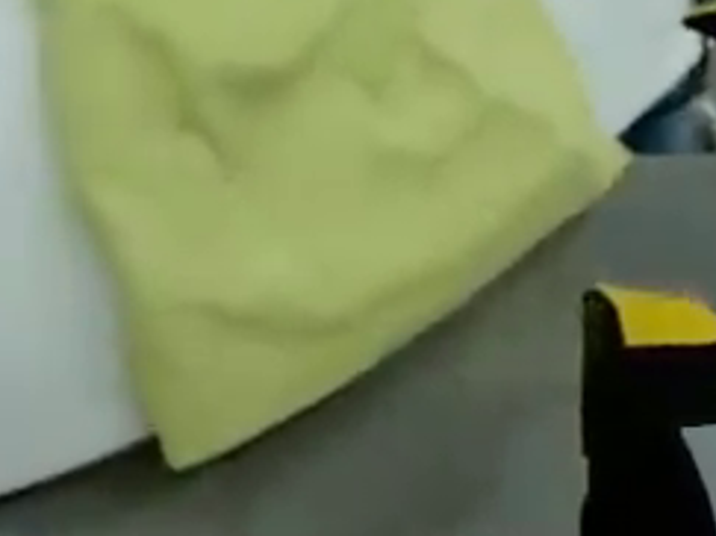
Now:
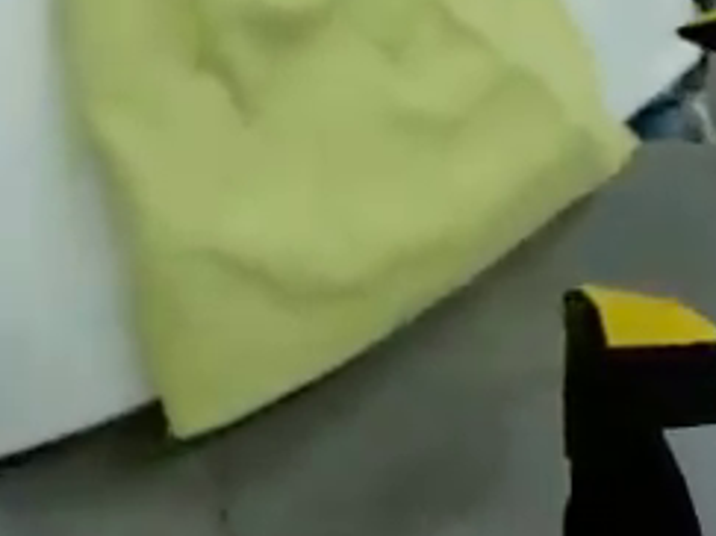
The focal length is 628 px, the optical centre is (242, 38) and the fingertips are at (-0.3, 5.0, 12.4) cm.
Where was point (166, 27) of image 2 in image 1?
[147, 96]
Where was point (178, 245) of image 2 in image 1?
[167, 301]
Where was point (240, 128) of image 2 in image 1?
[223, 183]
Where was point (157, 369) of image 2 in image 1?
[152, 409]
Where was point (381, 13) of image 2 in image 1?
[363, 51]
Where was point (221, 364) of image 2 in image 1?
[214, 399]
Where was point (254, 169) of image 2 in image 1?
[239, 222]
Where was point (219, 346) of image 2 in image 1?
[210, 385]
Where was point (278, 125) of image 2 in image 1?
[261, 176]
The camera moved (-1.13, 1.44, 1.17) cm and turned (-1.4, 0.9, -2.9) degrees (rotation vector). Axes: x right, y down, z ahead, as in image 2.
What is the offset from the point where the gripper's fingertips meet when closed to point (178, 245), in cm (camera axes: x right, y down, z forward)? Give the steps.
Match in image 1: (167, 301)
Lens distortion: too large to triangulate
Estimated depth ≈ 15.7 cm
Right of the camera ≈ -1.7 cm
Down from the camera ≈ 5.4 cm
Offset = (right, down, depth) − fingertips = (-1.7, 5.4, 15.7) − (-0.3, 5.0, 12.4) = (-1.4, 0.4, 3.3) cm
If I closed now, would that point be between the fingertips? no
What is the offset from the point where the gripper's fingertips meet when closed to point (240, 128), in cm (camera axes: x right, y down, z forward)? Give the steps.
Match in image 1: (223, 183)
Lens distortion: small
With the camera's turn undone = (223, 183) rotated by (1.4, -0.9, 2.9) degrees = (206, 166)
Disparity in y = 166 − 128 = 38 px
Pixels from centre = 166 − 38 = 128 px
Depth = (focal length × move down − pixels from centre × move ahead) ÷ disparity = (628 × 1.44 − 128 × 1.17) ÷ 38 = (904.32 − 149.76) ÷ 38 = 754.56 ÷ 38 = 19.9 cm
Right of the camera = (x − centre x) × depth ÷ focal length = (240 − 242) × 19.9 ÷ 628 = -0.1 cm
Down from the camera = (y − centre y) × depth ÷ focal length = (128 − 38) × 19.9 ÷ 628 = 2.9 cm
Offset = (right, down, depth) − fingertips = (-0.1, 2.9, 19.9) − (-0.3, 5.0, 12.4) = (0.2, -2.1, 7.5) cm
If I closed now, would that point be between the fingertips? no
